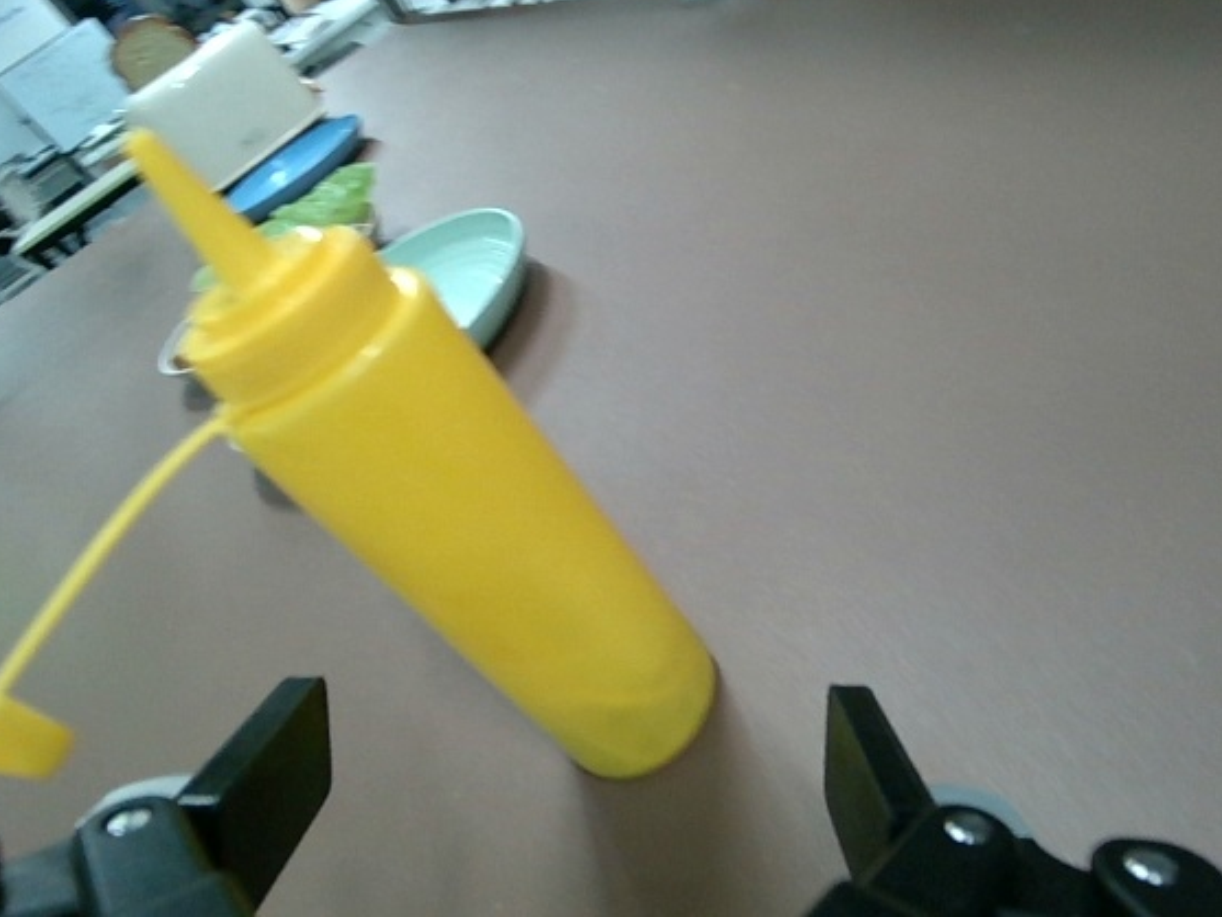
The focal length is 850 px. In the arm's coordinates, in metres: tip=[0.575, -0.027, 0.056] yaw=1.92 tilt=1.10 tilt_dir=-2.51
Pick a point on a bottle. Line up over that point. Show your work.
Bottle: pixel (448, 501)
Spot straight below the gripper: (719, 829)
Gap right in the picture ≈ -0.005 m
Gap up in the picture ≈ 0.020 m
Picture right, in the arm's axes = (cos(yaw), sin(yaw)) = (cos(1.92), sin(1.92)) = (-0.342, 0.940)
Picture up, in the arm's axes = (-sin(yaw), cos(yaw)) = (-0.940, -0.342)
Move = gap right × picture right + gap up × picture up = -0.005 × (-0.342, 0.940) + 0.020 × (-0.940, -0.342) = (-0.017, -0.012) m
Target = tip + move = (0.575, -0.027) + (-0.017, -0.012) = (0.558, -0.039) m
Distance to move = √((-0.017)² + (-0.012)²) = 0.021 m
Lined up before the move (within 0.02 m)? 0.021 ≥ 0.02, so no
